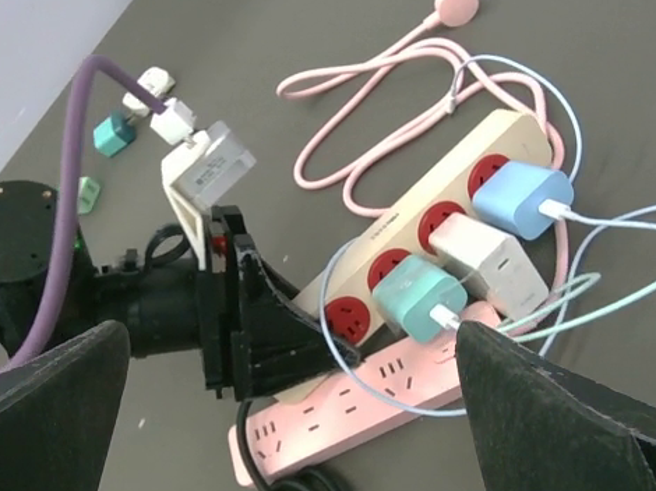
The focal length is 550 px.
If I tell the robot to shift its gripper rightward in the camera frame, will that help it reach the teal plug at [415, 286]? yes
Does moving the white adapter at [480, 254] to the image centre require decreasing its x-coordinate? yes
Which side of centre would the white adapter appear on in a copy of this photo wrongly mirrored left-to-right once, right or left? left
